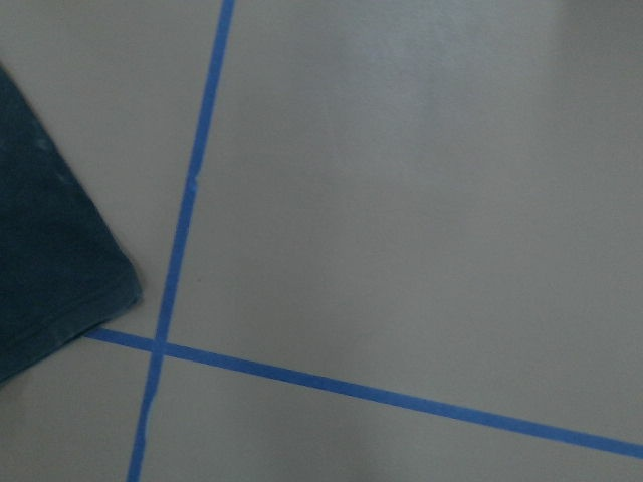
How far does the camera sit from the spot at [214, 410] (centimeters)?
around 35.5 centimeters
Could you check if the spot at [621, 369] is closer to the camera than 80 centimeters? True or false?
true
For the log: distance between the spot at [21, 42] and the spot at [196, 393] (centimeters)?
around 31.1 centimeters
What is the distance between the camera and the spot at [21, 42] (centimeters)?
around 36.9 centimeters
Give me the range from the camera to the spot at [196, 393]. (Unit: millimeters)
around 355 millimeters
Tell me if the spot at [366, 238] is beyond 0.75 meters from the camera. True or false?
false
